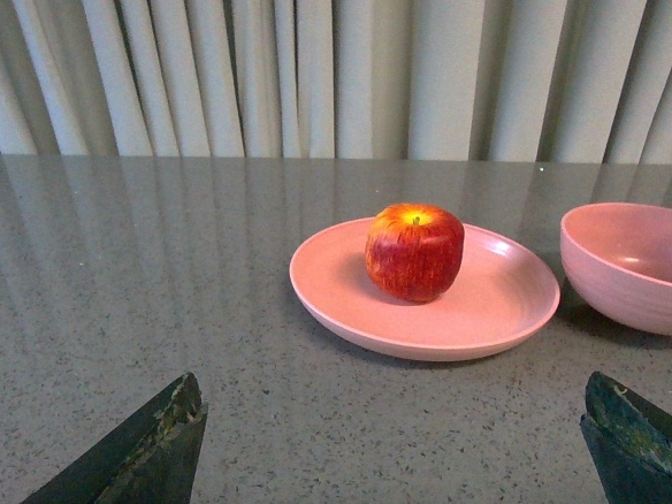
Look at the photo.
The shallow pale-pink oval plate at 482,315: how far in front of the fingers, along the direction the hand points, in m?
0.198

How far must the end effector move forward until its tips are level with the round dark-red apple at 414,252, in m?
0.198

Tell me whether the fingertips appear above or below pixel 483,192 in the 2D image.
below

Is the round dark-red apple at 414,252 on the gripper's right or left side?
right

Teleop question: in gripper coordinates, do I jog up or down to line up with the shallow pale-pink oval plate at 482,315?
down

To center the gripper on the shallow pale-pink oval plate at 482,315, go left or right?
right

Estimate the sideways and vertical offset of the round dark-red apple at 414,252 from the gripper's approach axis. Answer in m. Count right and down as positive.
0.039, 0.066

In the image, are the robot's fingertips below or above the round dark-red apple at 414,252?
below

